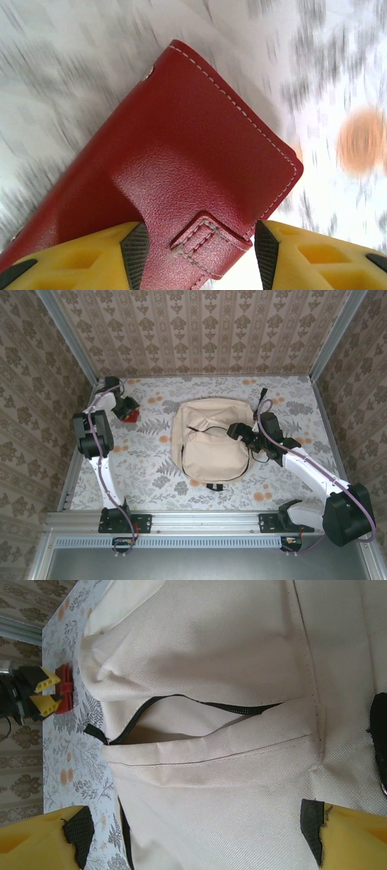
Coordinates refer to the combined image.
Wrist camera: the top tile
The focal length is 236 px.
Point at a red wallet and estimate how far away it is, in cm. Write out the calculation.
Position in the image: (193, 157)
Edge pixels: (83, 149), (228, 269)
Size in the image = √((228 − 83)² + (269 − 149)²) = 188 px
Physical size ≈ 8.0 cm
Distance = focal length × physical size ÷ size in the image = 236 × 8.0 ÷ 188 = 10.0 cm
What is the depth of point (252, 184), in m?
0.099
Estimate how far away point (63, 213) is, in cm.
8.4
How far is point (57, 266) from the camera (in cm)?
6.2
